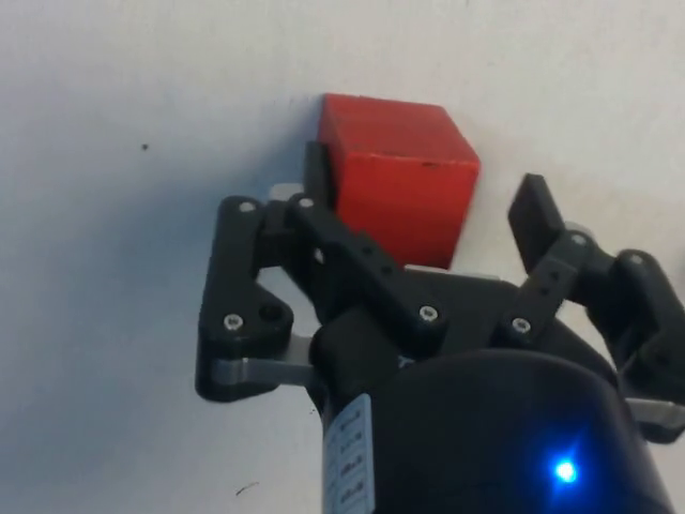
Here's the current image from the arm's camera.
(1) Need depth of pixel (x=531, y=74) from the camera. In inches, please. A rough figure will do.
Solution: 10 in
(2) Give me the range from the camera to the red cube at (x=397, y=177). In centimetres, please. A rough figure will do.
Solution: 20 cm
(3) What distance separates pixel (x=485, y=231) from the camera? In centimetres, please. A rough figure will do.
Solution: 30 cm
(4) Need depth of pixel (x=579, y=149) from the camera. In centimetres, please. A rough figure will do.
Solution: 28 cm
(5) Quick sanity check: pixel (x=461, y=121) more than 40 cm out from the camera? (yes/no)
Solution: no
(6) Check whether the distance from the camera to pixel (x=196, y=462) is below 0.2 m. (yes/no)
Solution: no
